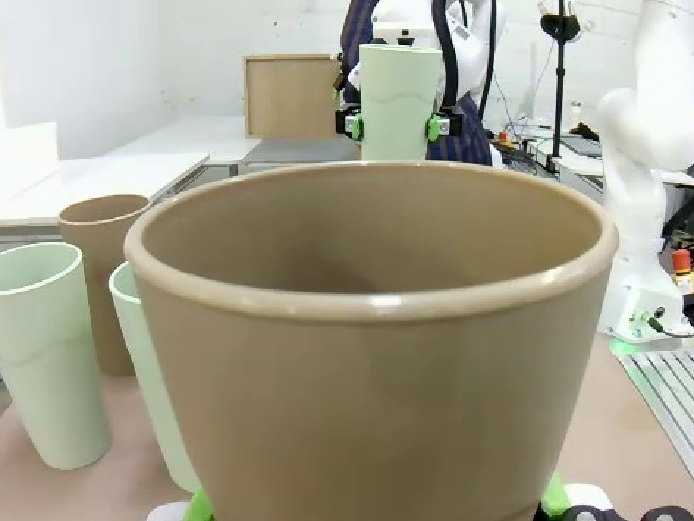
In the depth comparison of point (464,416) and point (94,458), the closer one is point (464,416).
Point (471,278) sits 4.6 in from the camera.
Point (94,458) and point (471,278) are 14.4 in apart.
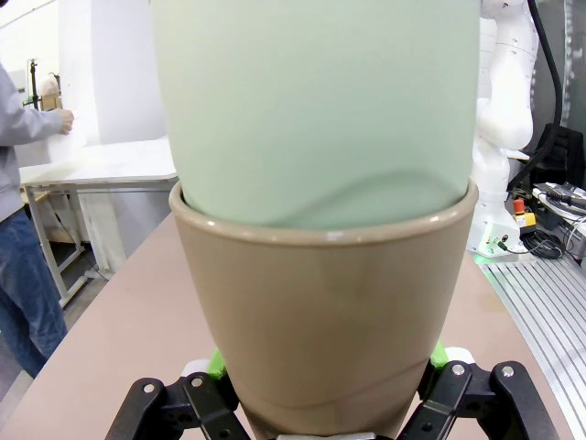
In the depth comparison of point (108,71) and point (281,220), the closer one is point (281,220).
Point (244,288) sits 2.7 in from the camera.
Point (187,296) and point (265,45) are 17.5 in apart.
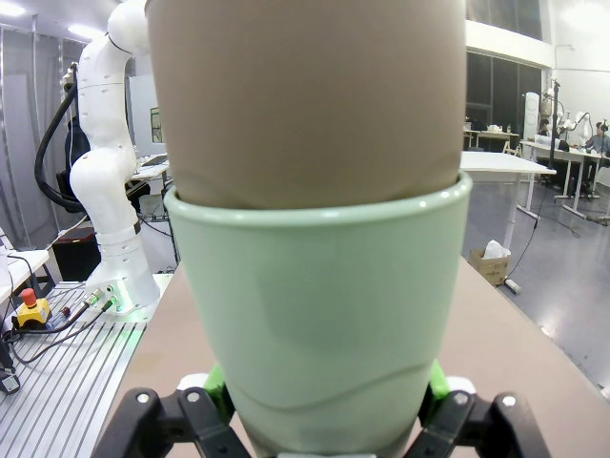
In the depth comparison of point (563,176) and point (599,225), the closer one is point (599,225).
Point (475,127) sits 258.0 in from the camera.
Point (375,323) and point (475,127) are 310.6 in apart.
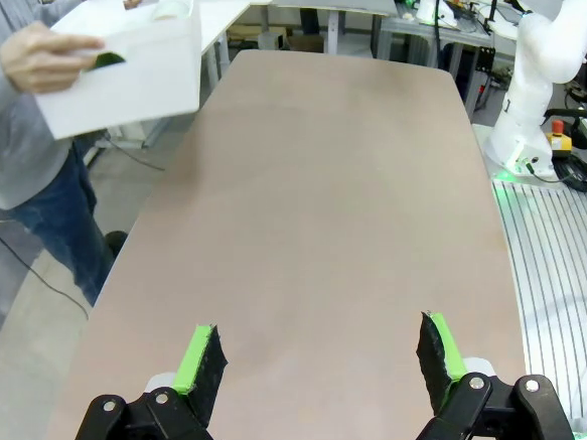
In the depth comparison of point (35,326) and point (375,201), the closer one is point (375,201).
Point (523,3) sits 81.6 in from the camera.
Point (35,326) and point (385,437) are 66.0 in apart.
